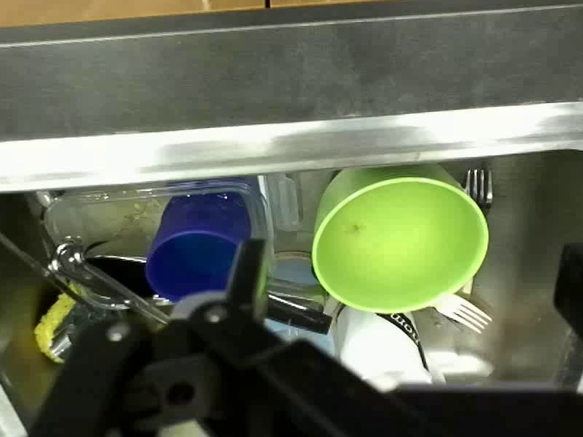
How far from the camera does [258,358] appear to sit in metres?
0.093

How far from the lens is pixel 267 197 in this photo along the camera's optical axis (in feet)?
1.599

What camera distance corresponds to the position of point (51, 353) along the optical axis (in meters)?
0.491

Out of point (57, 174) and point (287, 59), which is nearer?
point (287, 59)

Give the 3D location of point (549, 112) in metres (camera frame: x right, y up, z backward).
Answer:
(0.156, 0.064, -0.313)

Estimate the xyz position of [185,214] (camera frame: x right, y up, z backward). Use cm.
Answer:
(-8.1, 0.3, -41.2)

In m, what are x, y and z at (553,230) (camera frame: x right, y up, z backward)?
(0.224, -0.010, -0.446)

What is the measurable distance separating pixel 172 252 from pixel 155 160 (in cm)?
12.1

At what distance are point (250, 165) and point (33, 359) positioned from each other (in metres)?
0.317

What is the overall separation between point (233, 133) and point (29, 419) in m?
0.360

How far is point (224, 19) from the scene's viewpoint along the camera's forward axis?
0.291 m

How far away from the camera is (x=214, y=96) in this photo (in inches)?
12.08

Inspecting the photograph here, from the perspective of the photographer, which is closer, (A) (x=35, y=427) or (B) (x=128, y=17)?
(A) (x=35, y=427)

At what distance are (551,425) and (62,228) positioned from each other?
1.464 feet

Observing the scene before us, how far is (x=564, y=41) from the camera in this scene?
0.960 feet

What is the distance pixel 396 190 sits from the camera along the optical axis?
0.455 metres

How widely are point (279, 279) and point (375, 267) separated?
0.094 m

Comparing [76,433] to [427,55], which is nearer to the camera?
[76,433]

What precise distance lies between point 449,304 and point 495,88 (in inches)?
12.83

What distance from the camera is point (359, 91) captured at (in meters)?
0.307

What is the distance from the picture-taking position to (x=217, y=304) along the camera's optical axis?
0.117 m

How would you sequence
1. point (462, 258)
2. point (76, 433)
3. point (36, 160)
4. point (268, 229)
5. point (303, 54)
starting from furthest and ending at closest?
point (268, 229), point (462, 258), point (36, 160), point (303, 54), point (76, 433)

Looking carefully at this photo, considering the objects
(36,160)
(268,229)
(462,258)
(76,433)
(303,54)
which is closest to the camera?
(76,433)
